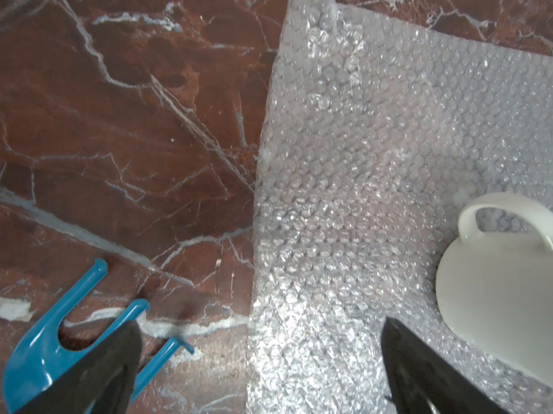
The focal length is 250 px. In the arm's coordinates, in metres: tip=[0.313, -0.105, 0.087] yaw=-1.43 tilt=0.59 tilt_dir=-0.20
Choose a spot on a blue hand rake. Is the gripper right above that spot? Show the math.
Blue hand rake: pixel (40, 357)
Spot straight below the gripper: (235, 281)
Offset right in the picture ≈ -0.112 m
Offset up in the picture ≈ -0.032 m
Picture right, in the arm's axes = (cos(yaw), sin(yaw)) = (cos(-1.43), sin(-1.43)) = (0.140, -0.990)
Picture up, in the arm's axes = (-sin(yaw), cos(yaw)) = (0.990, 0.140)
Move = offset right × picture right + offset up × picture up = -0.112 × (0.140, -0.990) + (-0.032) × (0.990, 0.140) = (-0.047, 0.106) m
Target = tip + move = (0.313, -0.105) + (-0.047, 0.106) = (0.266, 0.001) m
Length of the move = √((-0.047)² + 0.106²) = 0.116 m
Lined up (within 0.02 m)? 0.116 ≥ 0.02, so no
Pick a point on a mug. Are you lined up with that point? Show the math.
Mug: pixel (517, 298)
Spot straight below the gripper: (235, 281)
Offset right in the picture ≈ 0.156 m
Offset up in the picture ≈ -0.004 m
Picture right, in the arm's axes = (cos(yaw), sin(yaw)) = (cos(-1.43), sin(-1.43)) = (0.140, -0.990)
Picture up, in the arm's axes = (-sin(yaw), cos(yaw)) = (0.990, 0.140)
Move = offset right × picture right + offset up × picture up = 0.156 × (0.140, -0.990) + (-0.004) × (0.990, 0.140) = (0.018, -0.155) m
Target = tip + move = (0.313, -0.105) + (0.018, -0.155) = (0.331, -0.260) m
Length of the move = √(0.018² + (-0.155)²) = 0.156 m
Lined up (within 0.02 m)? 0.156 ≥ 0.02, so no
